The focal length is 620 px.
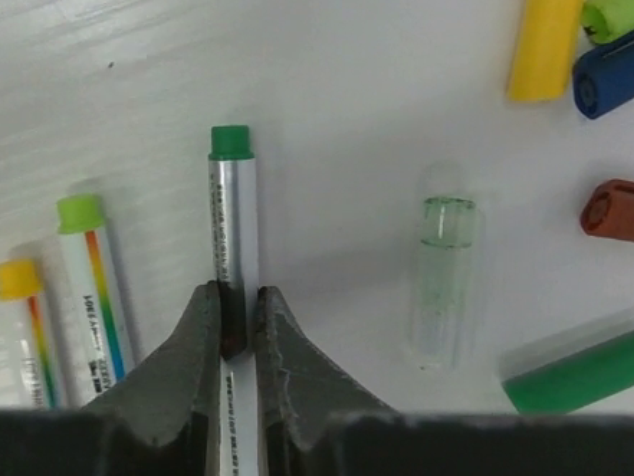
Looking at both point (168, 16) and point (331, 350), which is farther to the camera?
point (331, 350)

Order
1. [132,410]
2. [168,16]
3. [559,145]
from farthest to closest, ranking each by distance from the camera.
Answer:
1. [559,145]
2. [168,16]
3. [132,410]

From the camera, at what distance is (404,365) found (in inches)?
6.42

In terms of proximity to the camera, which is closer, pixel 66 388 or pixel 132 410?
pixel 132 410

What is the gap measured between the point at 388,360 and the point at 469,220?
4.1 centimetres

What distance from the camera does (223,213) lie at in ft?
0.459

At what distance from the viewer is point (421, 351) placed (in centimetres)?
16.3

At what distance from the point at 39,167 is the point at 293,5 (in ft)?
0.229

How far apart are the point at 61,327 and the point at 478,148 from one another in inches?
4.35

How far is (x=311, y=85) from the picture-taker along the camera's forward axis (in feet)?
0.478

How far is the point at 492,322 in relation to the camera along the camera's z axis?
0.165 metres

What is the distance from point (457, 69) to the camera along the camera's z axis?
151mm

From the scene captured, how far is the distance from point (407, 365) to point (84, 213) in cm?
8.9

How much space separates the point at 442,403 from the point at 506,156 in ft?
0.214

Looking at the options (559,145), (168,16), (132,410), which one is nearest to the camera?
(132,410)

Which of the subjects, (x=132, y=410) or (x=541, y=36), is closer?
(x=132, y=410)

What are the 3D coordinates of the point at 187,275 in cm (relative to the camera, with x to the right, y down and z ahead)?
(-3.2, 0.9, 14.9)

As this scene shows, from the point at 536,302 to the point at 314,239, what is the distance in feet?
0.198

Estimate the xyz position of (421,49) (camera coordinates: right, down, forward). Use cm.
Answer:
(2.4, -4.4, 14.8)

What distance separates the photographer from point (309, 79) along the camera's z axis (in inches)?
5.72

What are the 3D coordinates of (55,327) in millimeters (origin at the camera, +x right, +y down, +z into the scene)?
(-64, 22, 146)

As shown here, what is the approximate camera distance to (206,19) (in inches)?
5.46

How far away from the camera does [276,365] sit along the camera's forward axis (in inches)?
3.75
